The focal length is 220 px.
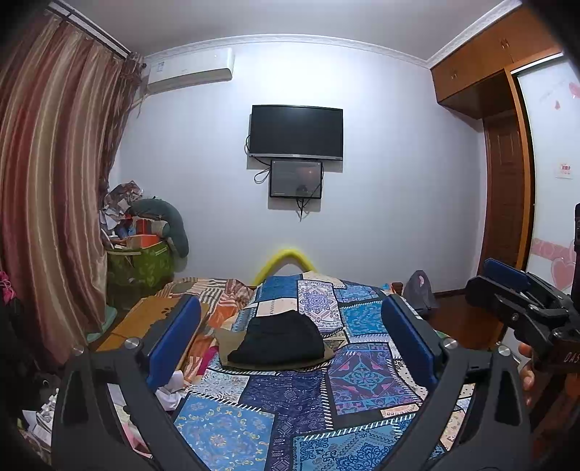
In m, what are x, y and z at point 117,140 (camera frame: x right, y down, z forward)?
(-1.620, -0.865, 1.469)

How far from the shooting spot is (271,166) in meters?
1.644

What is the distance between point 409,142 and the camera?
169.7 cm

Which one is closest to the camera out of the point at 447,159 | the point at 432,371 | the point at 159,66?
the point at 432,371

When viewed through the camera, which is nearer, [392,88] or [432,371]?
[432,371]

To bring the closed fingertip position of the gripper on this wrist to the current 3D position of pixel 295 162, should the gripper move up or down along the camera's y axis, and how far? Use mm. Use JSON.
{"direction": "up", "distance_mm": 572}

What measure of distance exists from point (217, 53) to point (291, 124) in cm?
97.9

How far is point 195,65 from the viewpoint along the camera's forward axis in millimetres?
1394

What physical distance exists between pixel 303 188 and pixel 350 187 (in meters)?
0.396

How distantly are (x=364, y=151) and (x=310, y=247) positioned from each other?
925 millimetres

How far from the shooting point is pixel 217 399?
36.7 cm

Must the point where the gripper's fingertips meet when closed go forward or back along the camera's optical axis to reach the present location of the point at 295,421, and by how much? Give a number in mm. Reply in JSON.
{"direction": "forward", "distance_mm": 197}

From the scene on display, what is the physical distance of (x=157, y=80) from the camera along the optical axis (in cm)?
139.6

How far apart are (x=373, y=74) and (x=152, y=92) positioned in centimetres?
213.5

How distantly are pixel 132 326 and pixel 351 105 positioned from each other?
2097 mm

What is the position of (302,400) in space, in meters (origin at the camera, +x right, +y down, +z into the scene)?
(0.027, 0.379, 0.404)

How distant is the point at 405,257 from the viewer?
6.139 feet

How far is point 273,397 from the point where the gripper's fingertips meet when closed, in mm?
444

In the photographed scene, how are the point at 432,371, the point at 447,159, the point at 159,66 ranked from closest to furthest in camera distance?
the point at 432,371
the point at 159,66
the point at 447,159

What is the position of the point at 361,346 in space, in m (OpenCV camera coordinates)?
(0.206, 0.331, 0.574)

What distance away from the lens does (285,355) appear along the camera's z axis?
538 mm

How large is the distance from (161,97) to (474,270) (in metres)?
3.776

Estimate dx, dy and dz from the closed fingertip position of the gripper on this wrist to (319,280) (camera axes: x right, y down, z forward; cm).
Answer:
(13.7, 19.4, 92.7)

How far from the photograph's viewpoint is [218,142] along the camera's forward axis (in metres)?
1.664

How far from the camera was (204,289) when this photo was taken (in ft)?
3.743

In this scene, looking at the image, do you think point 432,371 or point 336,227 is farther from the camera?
point 336,227

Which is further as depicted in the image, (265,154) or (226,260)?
(226,260)
